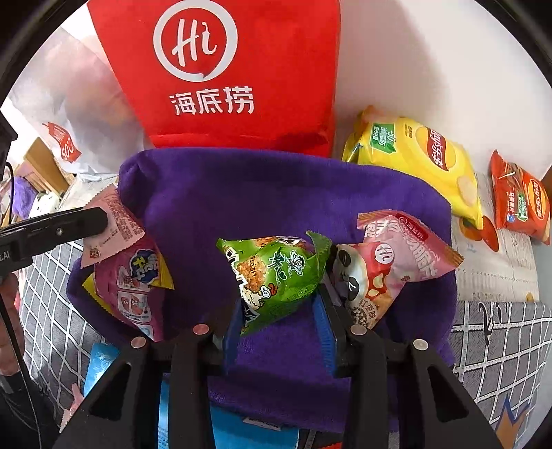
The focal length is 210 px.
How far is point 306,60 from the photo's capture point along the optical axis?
0.110m

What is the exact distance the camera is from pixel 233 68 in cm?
12.8

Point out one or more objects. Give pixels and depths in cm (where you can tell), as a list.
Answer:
- pink panda packet (387, 262): 10.6 cm
- yellow chip bag (420, 154): 17.8 cm
- magenta packet (134, 290): 11.4 cm
- purple cloth (263, 193): 20.4 cm
- pale pink packet (114, 223): 11.5 cm
- orange chip bag (520, 201)

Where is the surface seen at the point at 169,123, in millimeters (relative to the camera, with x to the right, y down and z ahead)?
(-127, -127, 193)

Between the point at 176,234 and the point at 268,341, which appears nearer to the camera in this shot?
the point at 268,341

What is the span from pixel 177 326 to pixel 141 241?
0.244 ft

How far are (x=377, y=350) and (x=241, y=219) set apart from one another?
0.526ft

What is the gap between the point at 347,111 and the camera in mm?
238

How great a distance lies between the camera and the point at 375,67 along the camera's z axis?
0.172 metres

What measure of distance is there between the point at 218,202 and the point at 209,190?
2.1cm

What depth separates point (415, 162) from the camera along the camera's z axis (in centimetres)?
17.5

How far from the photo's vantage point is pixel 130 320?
0.113 metres

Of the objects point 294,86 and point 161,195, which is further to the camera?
point 161,195

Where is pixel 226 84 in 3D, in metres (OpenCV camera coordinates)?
(-0.045, -0.127, 0.143)

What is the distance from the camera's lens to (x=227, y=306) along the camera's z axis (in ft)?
0.309

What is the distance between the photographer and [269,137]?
0.603ft

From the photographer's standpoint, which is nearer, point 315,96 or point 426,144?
point 315,96

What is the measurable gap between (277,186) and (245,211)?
4.0cm
